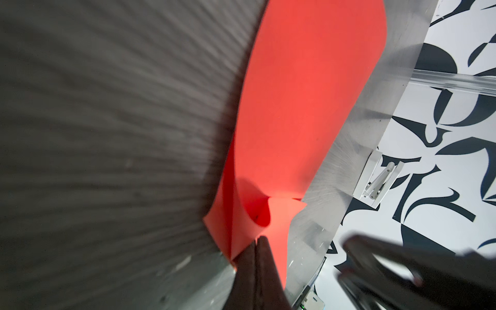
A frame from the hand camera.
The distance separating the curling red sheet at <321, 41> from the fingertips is 9.7 cm.
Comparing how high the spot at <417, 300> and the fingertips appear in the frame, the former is lower.
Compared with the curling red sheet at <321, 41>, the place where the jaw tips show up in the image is lower.
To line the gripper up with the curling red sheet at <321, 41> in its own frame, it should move 2.7 cm right and 9.2 cm up.
